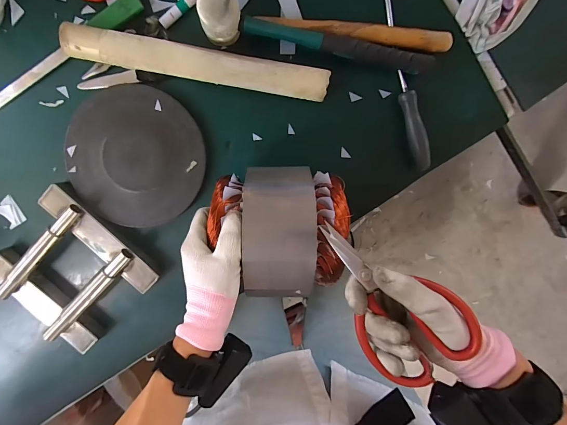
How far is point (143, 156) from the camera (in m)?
0.412
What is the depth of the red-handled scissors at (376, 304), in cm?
27.4
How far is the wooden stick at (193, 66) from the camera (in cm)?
38.4
